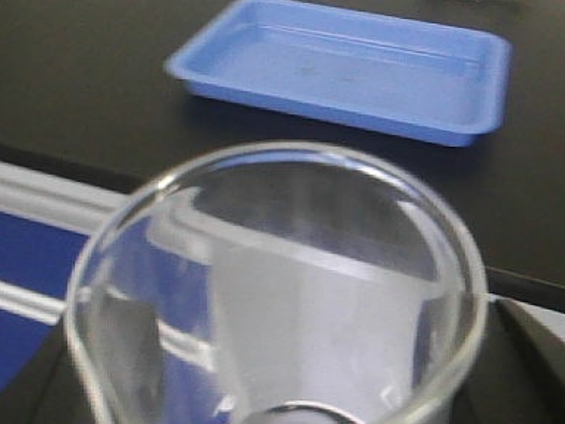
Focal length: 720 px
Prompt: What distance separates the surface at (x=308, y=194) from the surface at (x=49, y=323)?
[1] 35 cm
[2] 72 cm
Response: 2

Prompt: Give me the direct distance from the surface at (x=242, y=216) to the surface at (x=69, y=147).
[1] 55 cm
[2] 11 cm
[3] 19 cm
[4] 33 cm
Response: 1

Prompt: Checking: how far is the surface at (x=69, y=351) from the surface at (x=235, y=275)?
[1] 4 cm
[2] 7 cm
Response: 1

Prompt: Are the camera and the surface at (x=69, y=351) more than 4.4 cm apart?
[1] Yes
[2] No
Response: 1

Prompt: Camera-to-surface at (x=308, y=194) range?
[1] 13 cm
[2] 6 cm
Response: 1

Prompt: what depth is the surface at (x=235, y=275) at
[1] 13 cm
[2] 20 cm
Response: 1

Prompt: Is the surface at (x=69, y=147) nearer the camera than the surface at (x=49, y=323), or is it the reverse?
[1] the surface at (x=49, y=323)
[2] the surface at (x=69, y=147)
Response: 2

